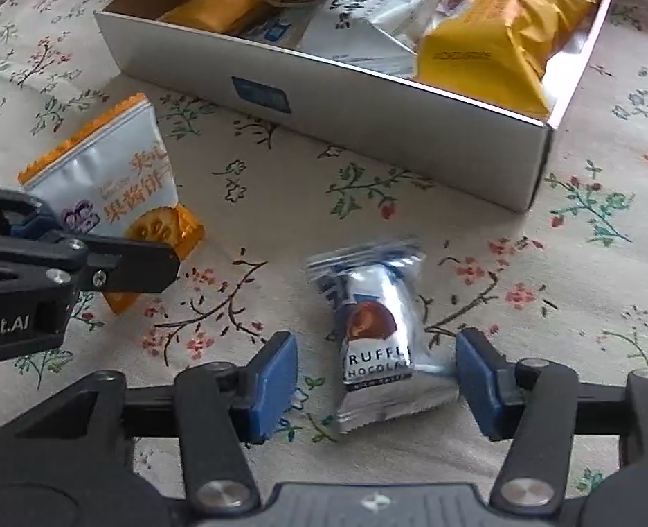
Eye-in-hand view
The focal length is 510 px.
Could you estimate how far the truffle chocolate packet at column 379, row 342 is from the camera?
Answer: 15.1 centimetres
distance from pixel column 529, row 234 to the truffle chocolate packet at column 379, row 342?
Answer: 7.9 centimetres
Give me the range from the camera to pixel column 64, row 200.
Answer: 15.0 centimetres
